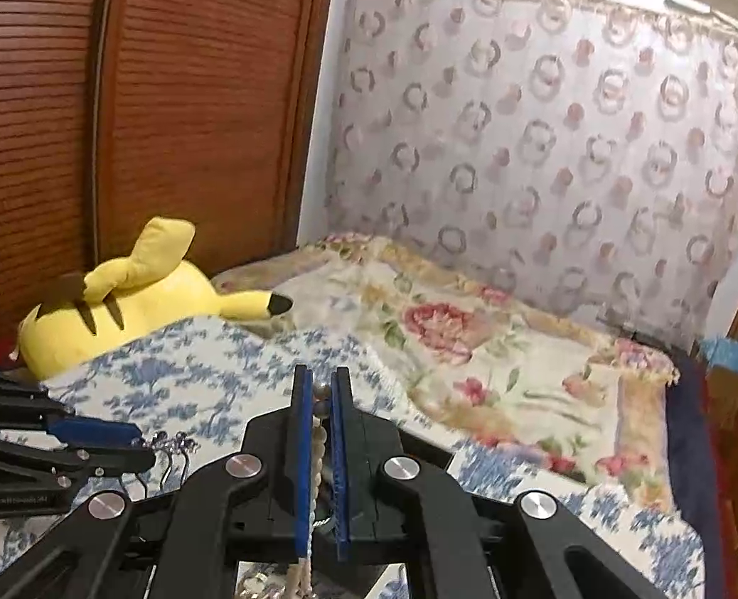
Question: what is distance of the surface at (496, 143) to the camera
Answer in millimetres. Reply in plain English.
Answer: The distance from the camera to the surface at (496, 143) is 1979 millimetres.

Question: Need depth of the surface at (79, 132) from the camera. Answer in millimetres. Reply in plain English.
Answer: The camera is separated from the surface at (79, 132) by 740 millimetres.

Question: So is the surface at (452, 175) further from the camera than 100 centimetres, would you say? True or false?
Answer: true

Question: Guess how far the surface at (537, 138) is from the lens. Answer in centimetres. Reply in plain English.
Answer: Seen from the camera, the surface at (537, 138) lies at a depth of 188.4 centimetres.

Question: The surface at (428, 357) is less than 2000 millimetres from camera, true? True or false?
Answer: true

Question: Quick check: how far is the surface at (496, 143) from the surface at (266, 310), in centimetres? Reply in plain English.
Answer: The distance of the surface at (496, 143) from the surface at (266, 310) is about 159.3 centimetres.

